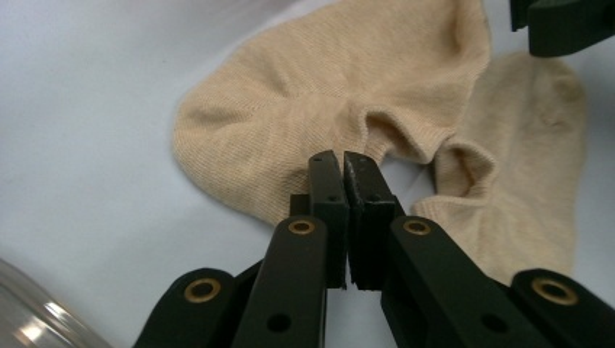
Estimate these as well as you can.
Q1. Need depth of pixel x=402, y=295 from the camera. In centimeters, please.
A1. 6.6 cm

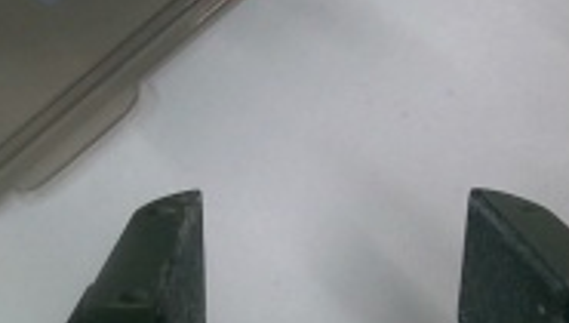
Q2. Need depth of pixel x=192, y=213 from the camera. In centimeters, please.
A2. 9.7 cm

